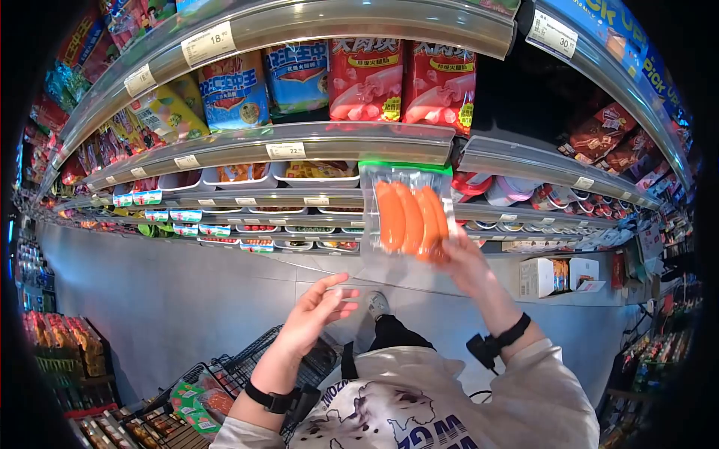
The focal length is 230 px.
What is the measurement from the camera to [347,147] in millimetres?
356

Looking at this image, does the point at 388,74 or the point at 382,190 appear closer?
the point at 388,74

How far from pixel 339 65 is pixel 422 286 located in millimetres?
1266

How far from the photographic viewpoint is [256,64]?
25.3 centimetres

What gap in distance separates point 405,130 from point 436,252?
0.643 feet

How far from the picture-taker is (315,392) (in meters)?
0.289

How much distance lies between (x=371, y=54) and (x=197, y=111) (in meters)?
0.308

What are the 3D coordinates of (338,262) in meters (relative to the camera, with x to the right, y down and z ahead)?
(-0.138, 0.205, 1.372)

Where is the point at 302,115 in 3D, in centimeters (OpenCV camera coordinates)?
(-9.8, -19.0, 34.8)

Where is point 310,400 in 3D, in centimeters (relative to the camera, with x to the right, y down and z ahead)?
(-7.8, 26.6, 27.6)

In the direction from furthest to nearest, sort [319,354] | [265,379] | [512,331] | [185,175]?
[319,354]
[185,175]
[512,331]
[265,379]

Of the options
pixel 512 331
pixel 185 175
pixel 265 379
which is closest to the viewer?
pixel 265 379

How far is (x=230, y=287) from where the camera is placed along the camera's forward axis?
150.8 cm

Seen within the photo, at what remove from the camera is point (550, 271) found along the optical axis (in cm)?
117.9

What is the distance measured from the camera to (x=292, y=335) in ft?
0.906

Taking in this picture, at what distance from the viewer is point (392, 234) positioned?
34.1 cm

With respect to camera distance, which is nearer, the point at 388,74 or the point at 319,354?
the point at 388,74

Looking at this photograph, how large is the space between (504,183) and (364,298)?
1.054m

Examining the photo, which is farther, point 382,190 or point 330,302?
point 382,190

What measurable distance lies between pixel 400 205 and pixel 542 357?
34.4 cm

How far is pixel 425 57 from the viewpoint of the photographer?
23.2 centimetres

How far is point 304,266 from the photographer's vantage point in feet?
4.640

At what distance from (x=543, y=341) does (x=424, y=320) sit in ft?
3.093
